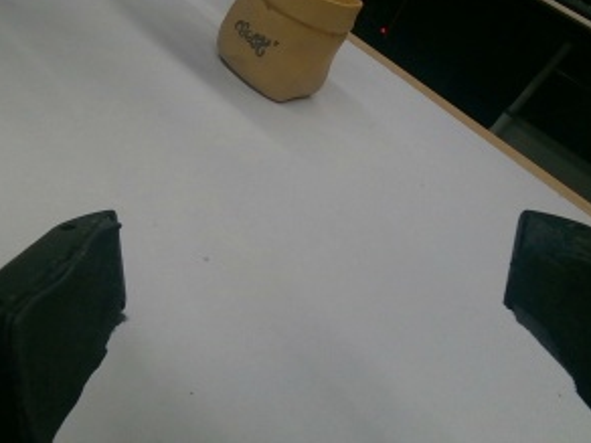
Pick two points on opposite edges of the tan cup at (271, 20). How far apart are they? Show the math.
Physical size ≈ 7.7 cm
Endpoints: (235, 1), (335, 54)
Size in pixels = √((335 - 235)² + (54 - 1)²) = 113 px
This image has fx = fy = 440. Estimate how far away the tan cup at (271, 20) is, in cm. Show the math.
Distance from the camera = focal length × physical size / size in pixels = 440 × 7.7 / 113 = 30.0 cm
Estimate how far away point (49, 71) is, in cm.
23.7
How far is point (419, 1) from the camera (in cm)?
174.6
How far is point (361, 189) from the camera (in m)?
0.273
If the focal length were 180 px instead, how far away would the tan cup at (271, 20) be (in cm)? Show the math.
Distance from the camera = focal length × physical size / size in pixels = 180 × 7.7 / 113 = 12.3 cm
